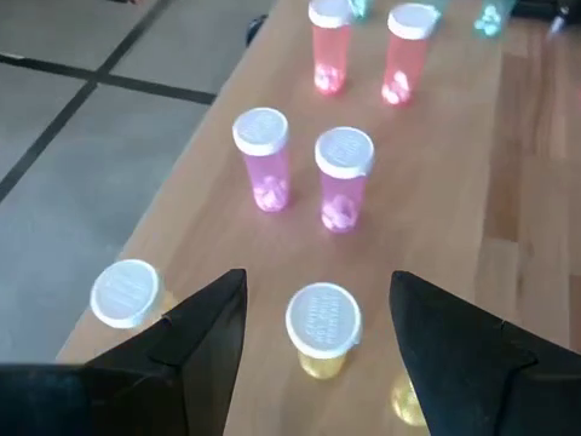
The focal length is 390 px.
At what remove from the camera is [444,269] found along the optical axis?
211mm

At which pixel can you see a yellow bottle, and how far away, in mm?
[323,330], 135 mm

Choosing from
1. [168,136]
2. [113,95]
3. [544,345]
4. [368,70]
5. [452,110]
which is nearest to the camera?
[544,345]

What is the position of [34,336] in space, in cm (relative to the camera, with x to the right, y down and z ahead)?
(-79.6, 36.7, 120.4)

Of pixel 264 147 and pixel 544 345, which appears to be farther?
pixel 264 147

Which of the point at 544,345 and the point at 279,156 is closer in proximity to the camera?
the point at 544,345

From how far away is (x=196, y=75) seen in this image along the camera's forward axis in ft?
5.944

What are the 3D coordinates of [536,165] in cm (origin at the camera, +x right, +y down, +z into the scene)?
(26.5, -5.7, 41.9)

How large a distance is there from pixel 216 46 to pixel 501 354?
2086 mm

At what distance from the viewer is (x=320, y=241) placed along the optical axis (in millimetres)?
224

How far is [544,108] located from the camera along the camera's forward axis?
460 millimetres

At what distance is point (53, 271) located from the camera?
1.317m

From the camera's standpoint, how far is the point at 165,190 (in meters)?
0.250

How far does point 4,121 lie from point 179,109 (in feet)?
2.629

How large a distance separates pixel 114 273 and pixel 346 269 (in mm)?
117

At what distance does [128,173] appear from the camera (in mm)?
1522

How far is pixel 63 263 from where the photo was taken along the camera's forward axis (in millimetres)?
1332

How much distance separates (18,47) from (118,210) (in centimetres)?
131.2
